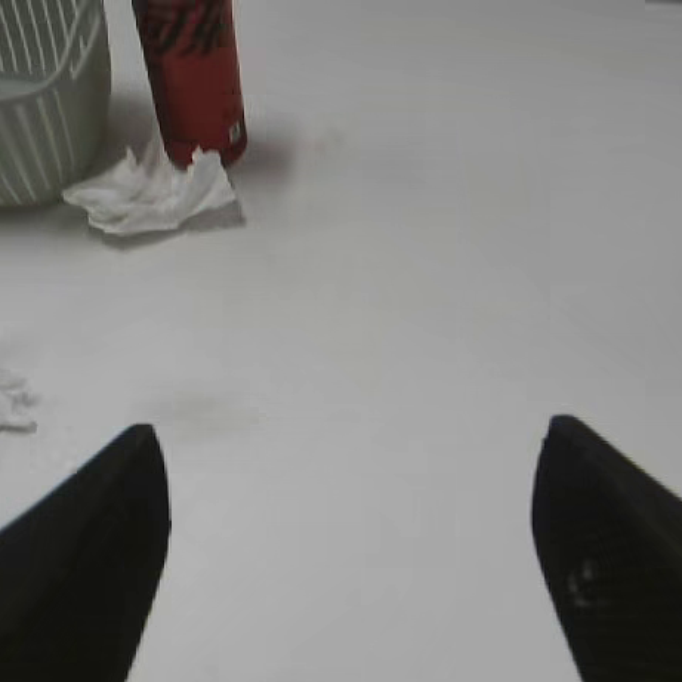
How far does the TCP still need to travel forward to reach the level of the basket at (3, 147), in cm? 31.7 cm
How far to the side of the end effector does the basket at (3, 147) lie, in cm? left by 19.0 cm
